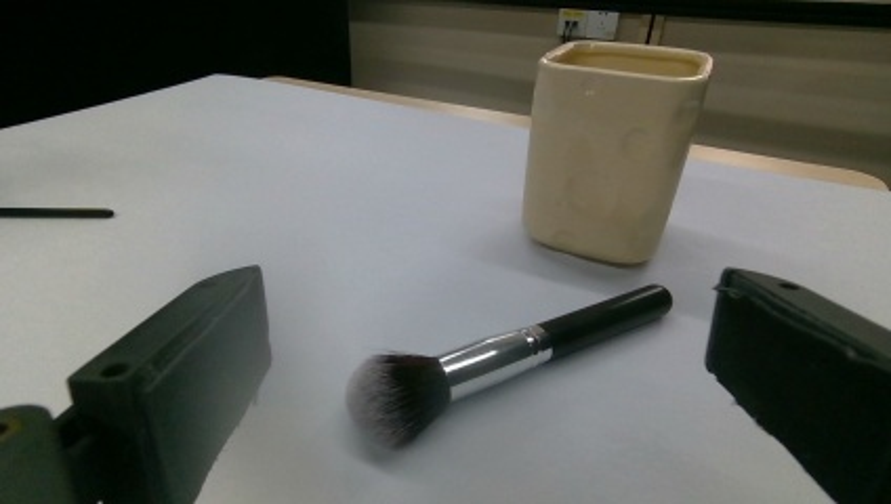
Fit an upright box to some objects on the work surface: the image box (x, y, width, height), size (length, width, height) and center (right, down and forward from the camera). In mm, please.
1. black makeup brush: [347, 286, 325, 161], [158, 25, 25], [36, 41, 199] mm

